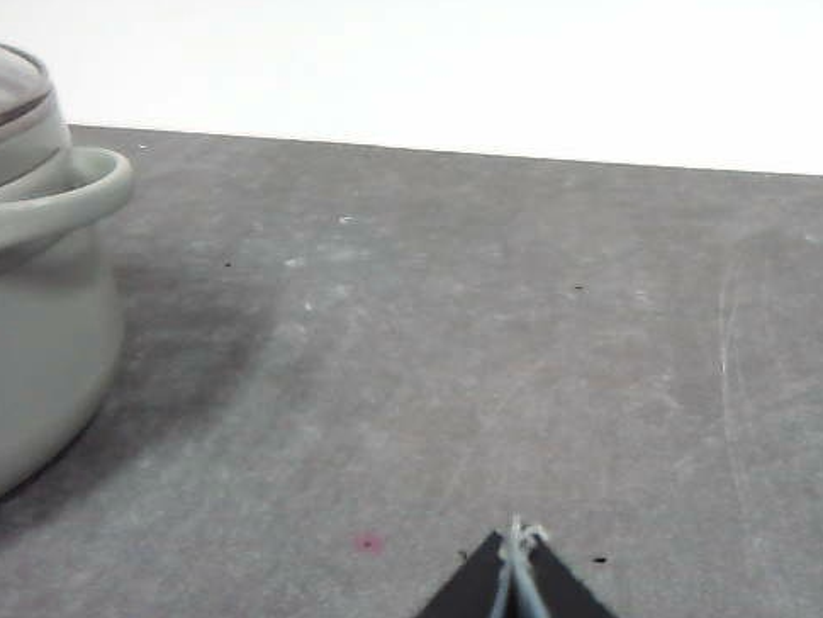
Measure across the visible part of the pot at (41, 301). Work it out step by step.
Actual size: about 14.5 cm
Edge pixels: (48, 78), (48, 459)
Apparent size = 459 - 78 = 381 px
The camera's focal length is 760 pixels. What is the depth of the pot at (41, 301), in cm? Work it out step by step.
Distance = focal length * actual size / apparent size = 760 * 14.5 / 381 = 28.9 cm
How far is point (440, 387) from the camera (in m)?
0.387
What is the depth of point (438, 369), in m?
0.402
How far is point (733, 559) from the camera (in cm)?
29.9
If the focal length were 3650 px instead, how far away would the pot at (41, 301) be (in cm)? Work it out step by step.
Distance = focal length * actual size / apparent size = 3650 * 14.5 / 381 = 138.9 cm
